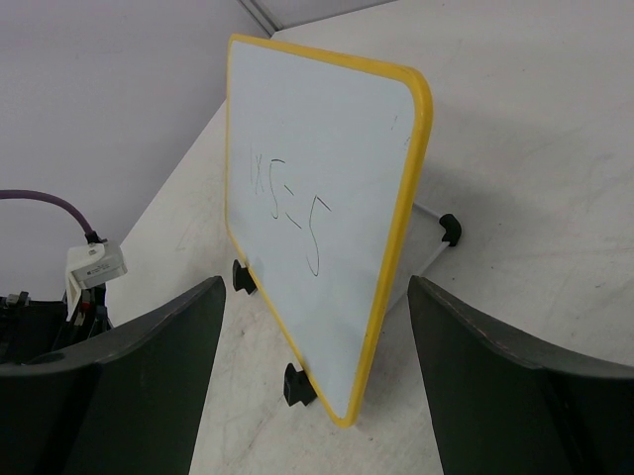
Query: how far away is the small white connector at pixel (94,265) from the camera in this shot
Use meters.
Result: 0.349 m
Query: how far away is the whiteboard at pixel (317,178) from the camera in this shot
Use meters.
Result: 0.235 m
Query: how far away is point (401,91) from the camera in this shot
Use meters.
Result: 0.157 m
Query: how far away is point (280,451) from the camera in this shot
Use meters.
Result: 0.289 m
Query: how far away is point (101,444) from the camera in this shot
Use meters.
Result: 0.068 m
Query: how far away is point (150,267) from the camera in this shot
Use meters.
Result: 0.619 m
